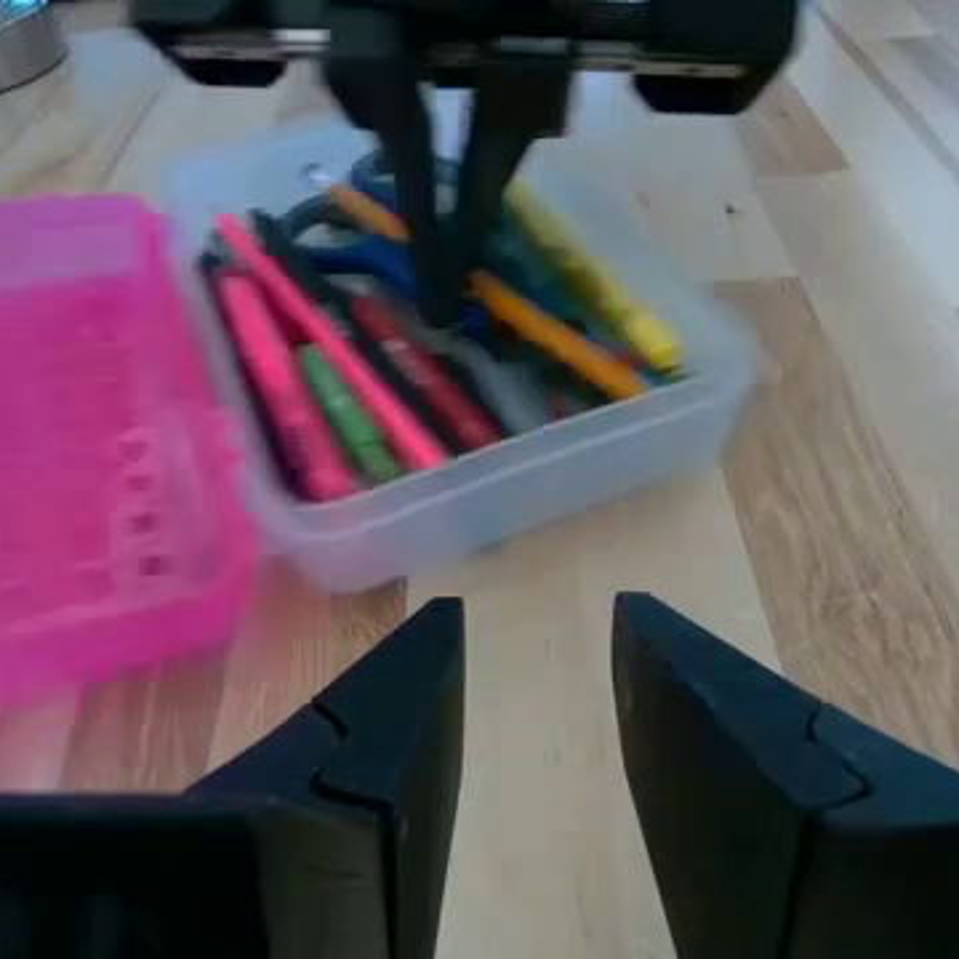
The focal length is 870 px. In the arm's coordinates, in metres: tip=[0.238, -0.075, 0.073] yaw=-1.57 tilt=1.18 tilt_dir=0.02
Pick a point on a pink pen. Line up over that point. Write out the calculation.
Pink pen: at (408, 435)
Where the gripper would land: (538, 904)
Error right in the image ≈ -0.029 m
Error up in the image ≈ 0.120 m
Image right, in the arm's axes = (cos(yaw), sin(yaw)) = (cos(-1.57), sin(-1.57)) = (0.001, -1.000)
Image up, in the arm's axes = (-sin(yaw), cos(yaw)) = (1.000, 0.001)
Move = error right * image right + error up * image up = -0.029 * (0.001, -1.000) + 0.120 * (1.000, 0.001) = (0.120, 0.029) m
New position = tip + move = (0.238, -0.075) + (0.120, 0.029) = (0.358, -0.046) m
Length of the move = sqrt(0.120^2 + 0.029^2) = 0.123 m
Lined up before moving (within 0.02 m)? 0.123 >= 0.02, so no
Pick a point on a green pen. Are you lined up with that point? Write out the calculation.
Green pen: at (347, 422)
Where the gripper would land: (538, 904)
Error right in the image ≈ -0.047 m
Error up in the image ≈ 0.130 m
Image right, in the arm's axes = (cos(yaw), sin(yaw)) = (cos(-1.57), sin(-1.57)) = (0.001, -1.000)
Image up, in the arm's axes = (-sin(yaw), cos(yaw)) = (1.000, 0.001)
Move = error right * image right + error up * image up = -0.047 * (0.001, -1.000) + 0.130 * (1.000, 0.001) = (0.130, 0.047) m
New position = tip + move = (0.238, -0.075) + (0.130, 0.047) = (0.368, -0.028) m
Length of the move = sqrt(0.130^2 + 0.047^2) = 0.138 m
Lined up (within 0.02 m)? 0.138 >= 0.02, so no
